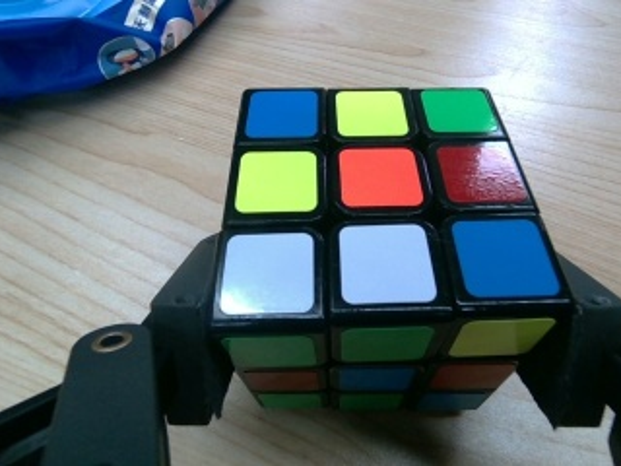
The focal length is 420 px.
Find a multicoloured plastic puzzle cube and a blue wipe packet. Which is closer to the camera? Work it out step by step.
Multicoloured plastic puzzle cube: at (392, 288), depth: about 6.3 cm
Blue wipe packet: at (8, 49), depth: about 14.2 cm
Depths: 6.3 < 14.2
Closer to the camera: multicoloured plastic puzzle cube
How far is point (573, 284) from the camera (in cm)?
7.0
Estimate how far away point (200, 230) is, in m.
0.139
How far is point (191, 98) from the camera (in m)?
0.175
